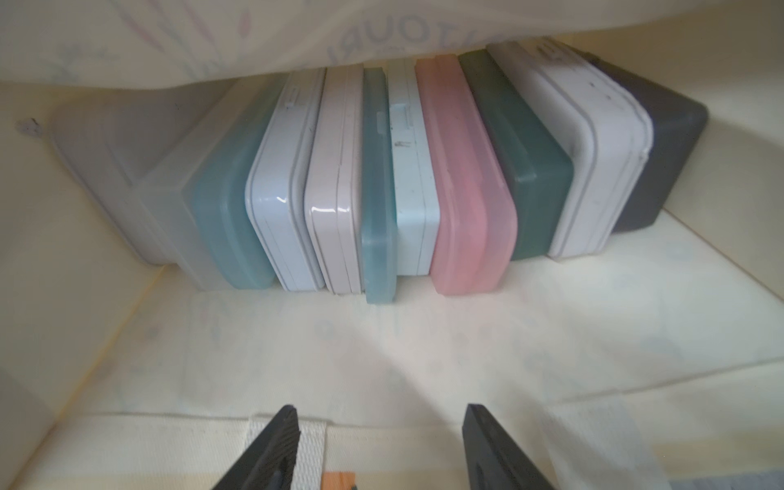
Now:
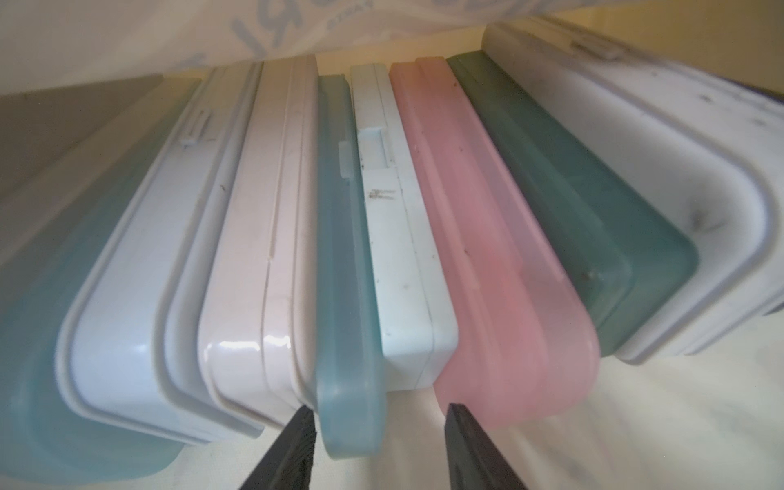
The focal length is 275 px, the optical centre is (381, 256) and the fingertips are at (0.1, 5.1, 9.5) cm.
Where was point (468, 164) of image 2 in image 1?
[460, 126]
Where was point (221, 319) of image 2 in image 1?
[316, 189]
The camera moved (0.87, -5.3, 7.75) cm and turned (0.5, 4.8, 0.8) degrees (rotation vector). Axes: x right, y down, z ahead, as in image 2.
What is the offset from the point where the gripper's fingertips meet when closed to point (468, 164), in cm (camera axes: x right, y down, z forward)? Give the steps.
Match in image 1: (460, 126)
Lens distortion: small, but non-square pixels can throw off triangulation
Depth: about 12.7 cm
Right of the camera: about 4.0 cm
Down from the camera: about -4.0 cm
From the fingertips = (right, down, depth) - fingertips = (4.0, -4.0, 12.7) - (0.1, 5.1, 9.5) = (3.9, -9.1, 3.2) cm
If I closed now, would that point be between the fingertips? no
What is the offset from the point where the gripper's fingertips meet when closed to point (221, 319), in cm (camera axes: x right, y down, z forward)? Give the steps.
Match in image 1: (316, 189)
Lens distortion: small, but non-square pixels can throw off triangulation
Depth: about 8.2 cm
Right of the camera: about -4.8 cm
Down from the camera: about 1.7 cm
From the fingertips = (right, down, depth) - fingertips = (-4.8, 1.7, 8.2) - (0.1, 5.1, 9.5) = (-4.9, -3.4, -1.3) cm
If I closed now, would that point be between the fingertips? no
